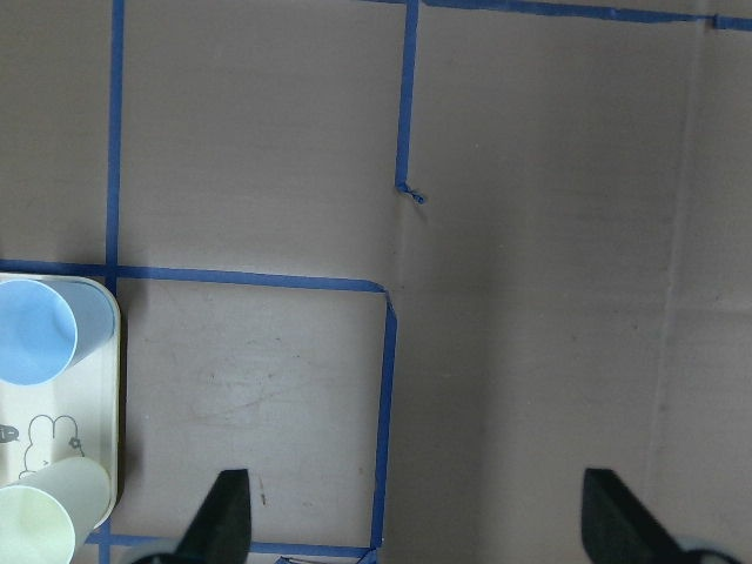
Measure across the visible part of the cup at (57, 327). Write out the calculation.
Physical span ~ 7.4 cm
Edge pixels: (57, 280), (57, 375)
Span in pixels = 375 - 280 = 95 px
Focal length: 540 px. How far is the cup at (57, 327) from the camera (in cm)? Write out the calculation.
Depth = focal length * physical span / span in pixels = 540 * 7.4 / 95 = 42.1 cm
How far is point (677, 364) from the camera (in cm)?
47.9
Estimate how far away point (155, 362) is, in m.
0.472
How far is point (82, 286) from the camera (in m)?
0.438
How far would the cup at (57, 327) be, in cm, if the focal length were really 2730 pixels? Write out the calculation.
Depth = focal length * physical span / span in pixels = 2730 * 7.4 / 95 = 212.7 cm
